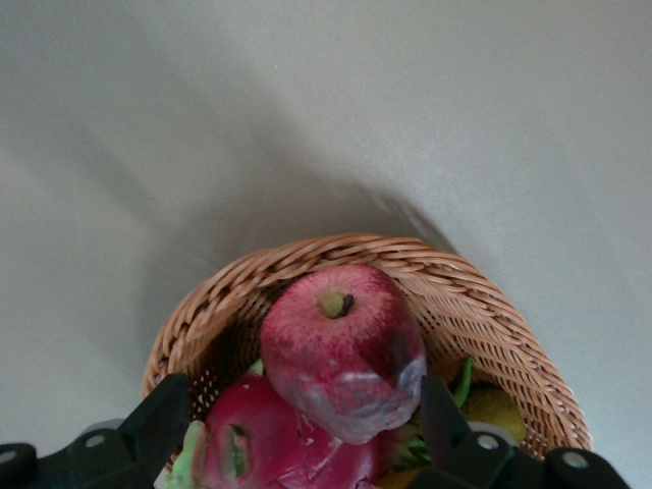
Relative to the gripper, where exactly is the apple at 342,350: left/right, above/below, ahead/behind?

1.6 centimetres right, 2.1 centimetres up, 0.2 centimetres back

